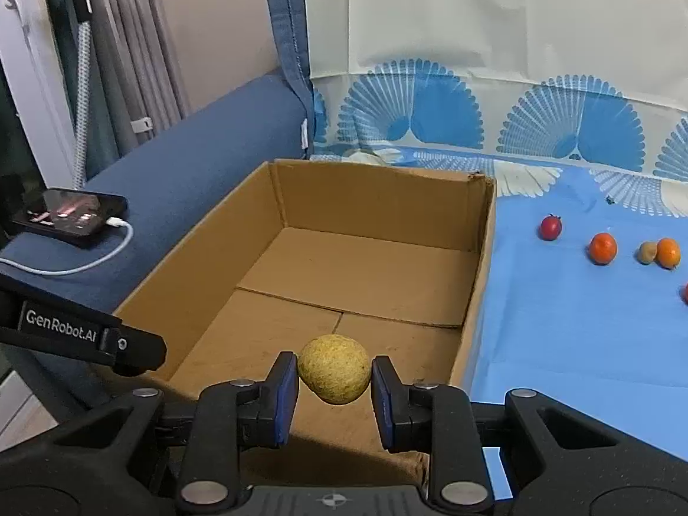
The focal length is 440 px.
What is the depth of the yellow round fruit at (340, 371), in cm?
14.3
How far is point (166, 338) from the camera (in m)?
0.40
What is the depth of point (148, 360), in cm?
20.8
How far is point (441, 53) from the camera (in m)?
0.68
